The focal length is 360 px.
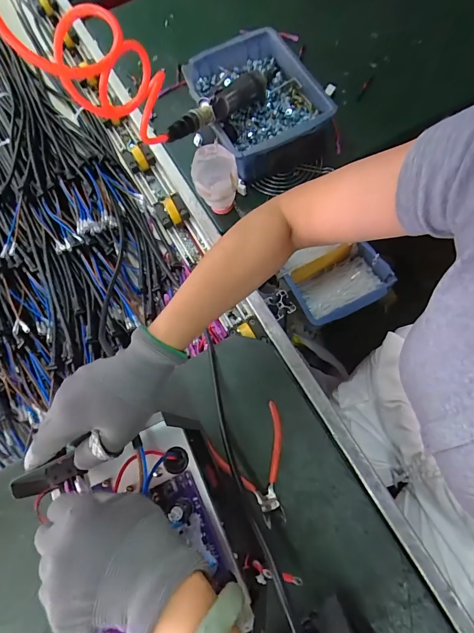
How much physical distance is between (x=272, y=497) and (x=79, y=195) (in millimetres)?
637

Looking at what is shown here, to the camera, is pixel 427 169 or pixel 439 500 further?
pixel 439 500

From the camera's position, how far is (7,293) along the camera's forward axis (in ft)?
2.154

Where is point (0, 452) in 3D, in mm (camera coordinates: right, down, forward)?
(-384, 220, 585)

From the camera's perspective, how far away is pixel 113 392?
0.304m

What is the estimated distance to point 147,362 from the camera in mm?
313

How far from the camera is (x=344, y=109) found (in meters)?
0.683

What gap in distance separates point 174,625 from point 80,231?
0.616m

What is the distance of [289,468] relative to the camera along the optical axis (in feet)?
1.602

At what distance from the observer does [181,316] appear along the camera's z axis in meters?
0.330

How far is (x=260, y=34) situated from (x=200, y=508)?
0.745 meters

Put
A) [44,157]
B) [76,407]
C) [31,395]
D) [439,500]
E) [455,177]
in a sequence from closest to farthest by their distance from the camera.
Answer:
[455,177] < [76,407] < [439,500] < [31,395] < [44,157]

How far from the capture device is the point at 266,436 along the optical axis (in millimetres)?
505

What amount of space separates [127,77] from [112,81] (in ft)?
0.126

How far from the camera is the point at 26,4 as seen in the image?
961 millimetres

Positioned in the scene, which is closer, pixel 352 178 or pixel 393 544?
pixel 352 178

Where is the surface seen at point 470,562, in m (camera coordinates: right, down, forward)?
(0.332, 0.349, 0.513)

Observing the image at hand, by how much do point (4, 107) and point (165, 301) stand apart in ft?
2.065

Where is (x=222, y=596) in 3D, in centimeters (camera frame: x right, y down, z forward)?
(-0.9, 18.4, 23.8)

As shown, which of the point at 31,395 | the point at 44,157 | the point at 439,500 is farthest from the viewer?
the point at 44,157

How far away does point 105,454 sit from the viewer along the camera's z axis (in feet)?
0.972

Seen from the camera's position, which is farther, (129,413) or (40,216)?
(40,216)

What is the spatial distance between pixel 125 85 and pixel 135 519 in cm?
79.7
